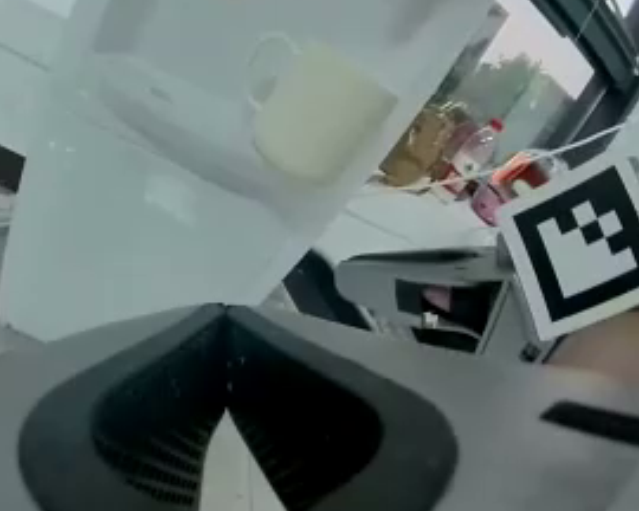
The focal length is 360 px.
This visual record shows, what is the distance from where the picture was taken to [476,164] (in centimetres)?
83.1

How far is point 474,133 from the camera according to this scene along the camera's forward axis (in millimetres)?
808

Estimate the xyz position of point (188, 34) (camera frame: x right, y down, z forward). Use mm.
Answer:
(-101, -173, 233)

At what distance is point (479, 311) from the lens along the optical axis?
199 mm

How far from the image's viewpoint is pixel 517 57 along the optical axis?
1100 millimetres

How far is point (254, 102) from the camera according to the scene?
0.260 m

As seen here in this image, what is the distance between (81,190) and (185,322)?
0.276m

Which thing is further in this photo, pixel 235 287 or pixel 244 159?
pixel 235 287

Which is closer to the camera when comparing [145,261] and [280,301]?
[145,261]

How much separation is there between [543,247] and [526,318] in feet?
0.110

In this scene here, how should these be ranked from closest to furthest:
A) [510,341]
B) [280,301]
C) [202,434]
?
[202,434]
[510,341]
[280,301]

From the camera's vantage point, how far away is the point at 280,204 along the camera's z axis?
0.340m

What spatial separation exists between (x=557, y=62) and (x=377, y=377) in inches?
59.19

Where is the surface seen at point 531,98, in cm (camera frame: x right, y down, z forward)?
(81.3, -51.8, 120.6)

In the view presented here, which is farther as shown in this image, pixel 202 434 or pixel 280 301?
pixel 280 301

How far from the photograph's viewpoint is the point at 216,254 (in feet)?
1.227

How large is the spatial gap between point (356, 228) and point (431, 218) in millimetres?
181

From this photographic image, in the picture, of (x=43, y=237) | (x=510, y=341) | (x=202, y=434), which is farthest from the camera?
(x=43, y=237)

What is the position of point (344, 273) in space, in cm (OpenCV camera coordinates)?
(1.7, 1.2, 25.2)

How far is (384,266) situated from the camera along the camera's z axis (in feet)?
0.764

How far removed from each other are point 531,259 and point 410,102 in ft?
0.619

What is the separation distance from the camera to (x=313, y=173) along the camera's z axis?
257 mm

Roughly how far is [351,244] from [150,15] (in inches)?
25.27
